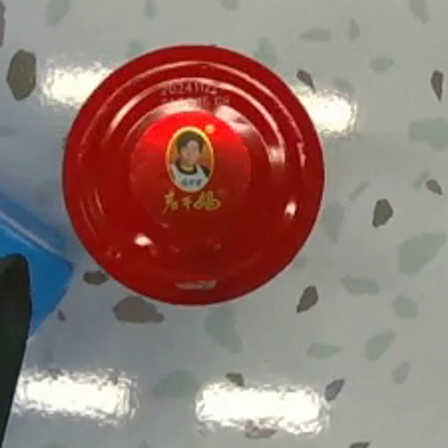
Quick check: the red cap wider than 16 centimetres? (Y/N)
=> N
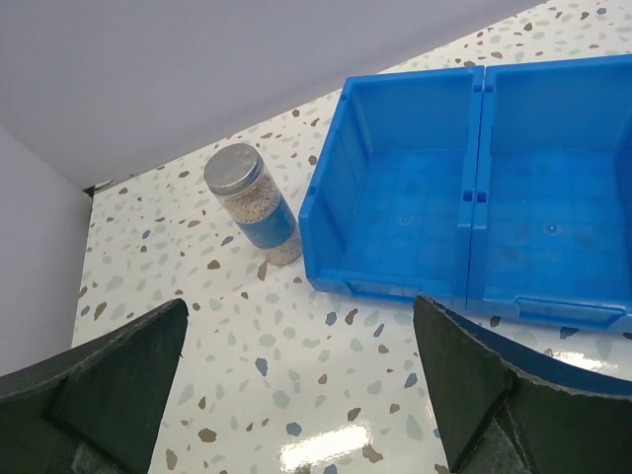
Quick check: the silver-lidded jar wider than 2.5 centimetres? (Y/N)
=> Y
